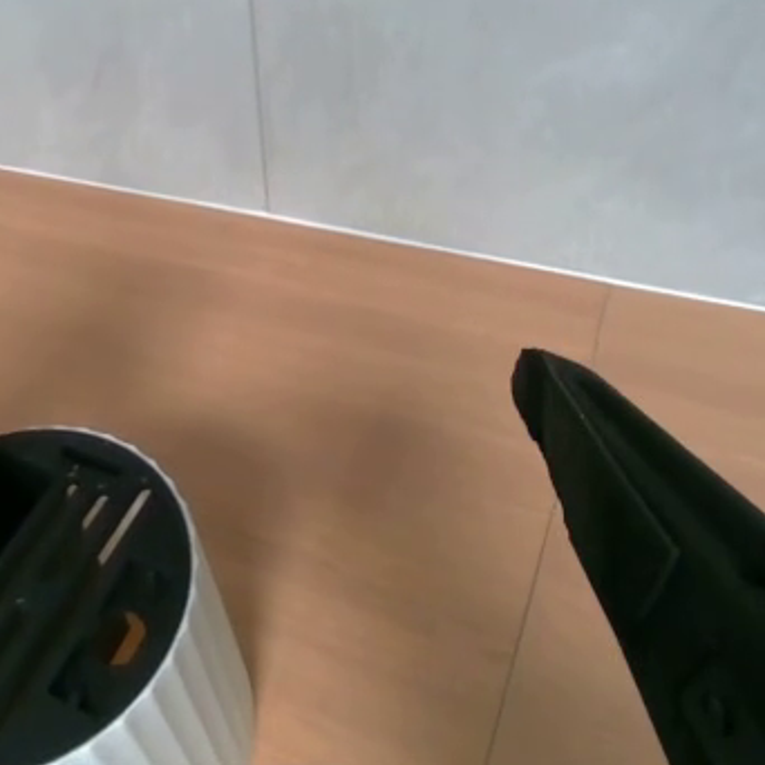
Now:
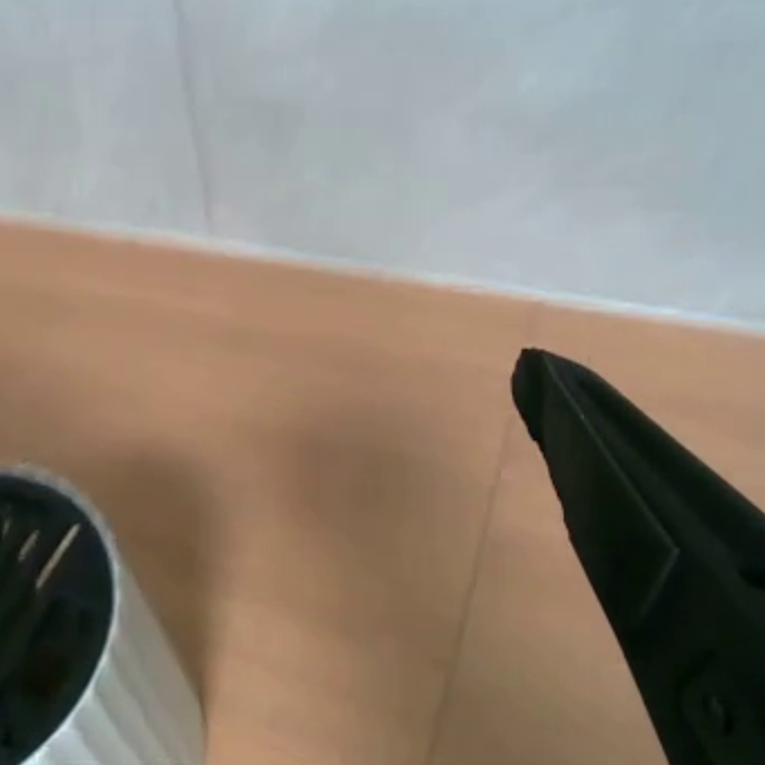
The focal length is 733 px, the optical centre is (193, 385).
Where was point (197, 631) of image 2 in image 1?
[250, 607]
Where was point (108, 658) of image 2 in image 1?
[187, 624]
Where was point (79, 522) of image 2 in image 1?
[150, 486]
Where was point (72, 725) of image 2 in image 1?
[152, 693]
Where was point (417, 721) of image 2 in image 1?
[477, 709]
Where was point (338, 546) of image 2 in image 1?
[396, 528]
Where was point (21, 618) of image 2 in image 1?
[97, 582]
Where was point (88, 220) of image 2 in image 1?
[141, 187]
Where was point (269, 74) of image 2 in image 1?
[343, 38]
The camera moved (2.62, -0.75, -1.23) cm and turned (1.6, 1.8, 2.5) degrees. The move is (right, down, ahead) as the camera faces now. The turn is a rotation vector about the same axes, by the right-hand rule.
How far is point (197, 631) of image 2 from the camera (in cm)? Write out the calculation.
In image 1: (250, 607)
Lens distortion: small
With the camera's turn undone = (250, 607) rotated by (-1.6, -1.8, -2.5) degrees = (237, 627)
Shift in x = 237 - 197 = 40 px
Pixels from centre = 237 - 193 = 44 px
Depth = (focal length * move right - pixels from centre * move ahead) / shift = (733 * 2.62 - 44 * (-1.23)) / 40 = (1920.46 - (-54.12)) / 40 = 1974.58 / 40 = 49.4 cm
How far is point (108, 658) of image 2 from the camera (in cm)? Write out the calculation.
In image 1: (187, 624)
Lens distortion: small
With the camera's turn undone = (187, 624) rotated by (-1.6, -1.8, -2.5) degrees = (175, 648)
Shift in x = 175 - 108 = 67 px
Pixels from centre = 175 - 193 = -18 px
Depth = (focal length * move right - pixels from centre * move ahead) / shift = (733 * 2.62 - (-18) * (-1.23)) / 67 = (1920.46 - 22.14) / 67 = 1898.32 / 67 = 28.3 cm
